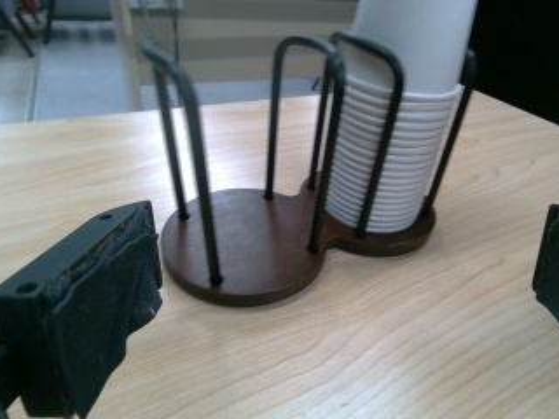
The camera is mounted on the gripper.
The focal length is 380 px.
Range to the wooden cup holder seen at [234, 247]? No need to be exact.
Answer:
9 inches.
